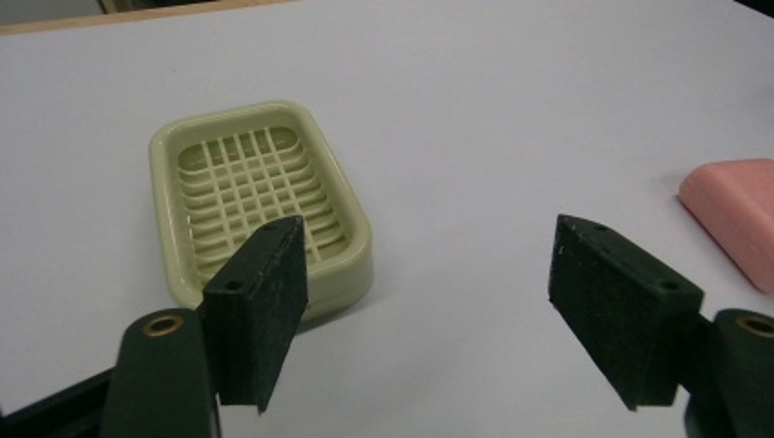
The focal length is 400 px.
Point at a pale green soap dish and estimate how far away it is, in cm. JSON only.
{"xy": [260, 199], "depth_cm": 20.0}
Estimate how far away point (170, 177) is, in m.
0.190
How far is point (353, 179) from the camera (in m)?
0.235
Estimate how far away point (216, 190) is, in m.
0.200
